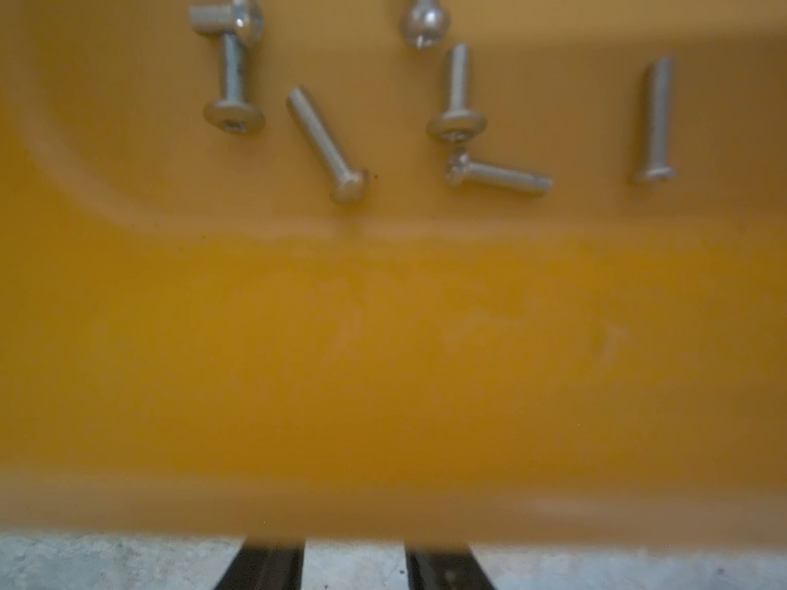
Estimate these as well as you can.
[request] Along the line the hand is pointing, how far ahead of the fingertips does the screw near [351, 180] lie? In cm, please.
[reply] 1.1cm.
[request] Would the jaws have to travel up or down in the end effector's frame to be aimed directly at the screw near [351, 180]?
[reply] Up.
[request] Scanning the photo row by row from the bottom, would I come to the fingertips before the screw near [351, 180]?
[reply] Yes.
